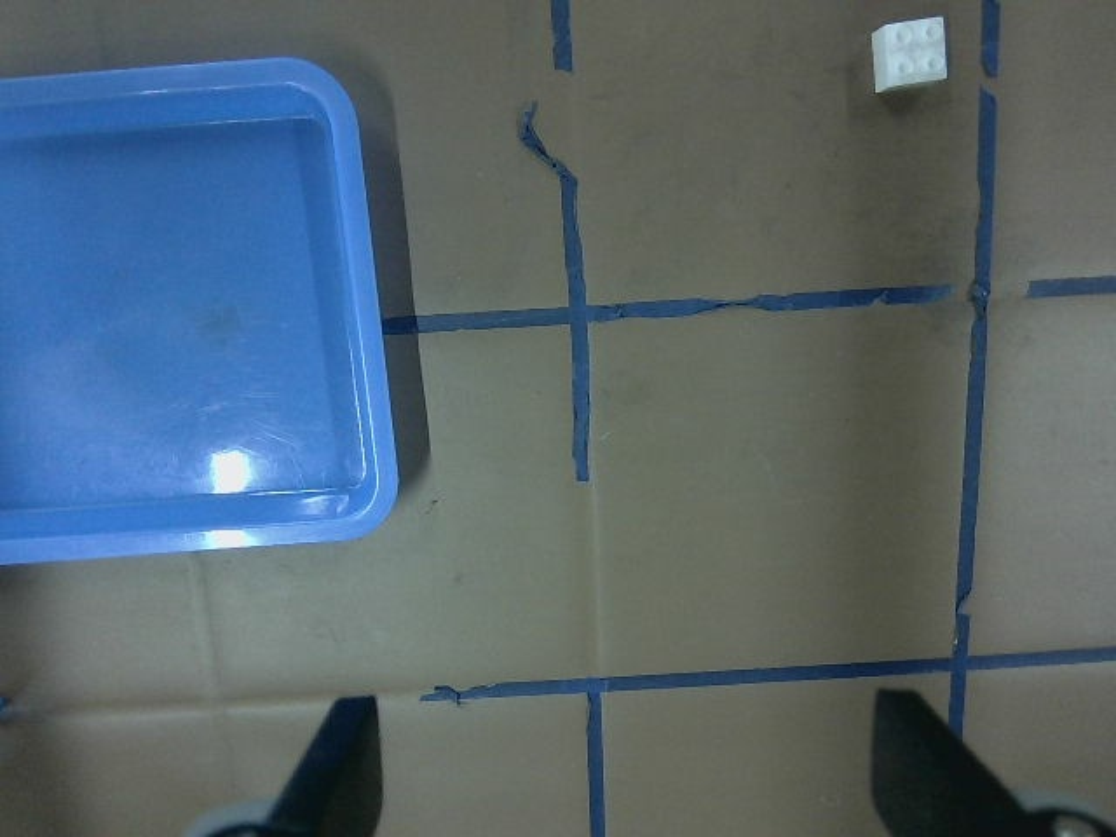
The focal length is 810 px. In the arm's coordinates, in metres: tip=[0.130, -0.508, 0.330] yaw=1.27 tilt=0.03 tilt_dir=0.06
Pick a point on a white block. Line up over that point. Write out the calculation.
White block: at (909, 47)
Where the gripper would land: (576, 438)
Gap right in the image ≈ 0.178 m
Gap up in the image ≈ 0.209 m
Image right, in the arm's axes = (cos(yaw), sin(yaw)) = (cos(1.27), sin(1.27)) = (0.296, 0.955)
Image up, in the arm's axes = (-sin(yaw), cos(yaw)) = (-0.955, 0.296)
Move = gap right * image right + gap up * image up = 0.178 * (0.296, 0.955) + 0.209 * (-0.955, 0.296) = (-0.147, 0.232) m
New position = tip + move = (0.130, -0.508) + (-0.147, 0.232) = (-0.017, -0.276) m
Length of the move = sqrt((-0.147)^2 + 0.232^2) = 0.275 m
Lined up already (within 0.02 m)? 0.275 >= 0.02, so no
